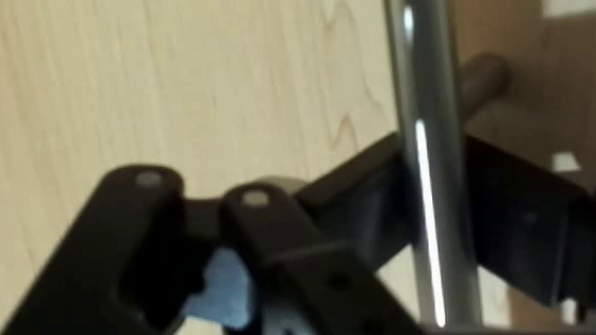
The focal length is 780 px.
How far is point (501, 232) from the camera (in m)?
0.119
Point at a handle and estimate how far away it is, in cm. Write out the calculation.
Location: (421, 46)
Edge pixels: (398, 121), (462, 114)
Apparent span = √((462 - 398)² + (121 - 114)²) = 64 px
Actual span ≈ 1.1 cm
Depth = focal length × actual span / apparent span = 780 × 1.1 / 64 = 13.4 cm
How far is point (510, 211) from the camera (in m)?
0.122
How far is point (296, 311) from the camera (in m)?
0.094
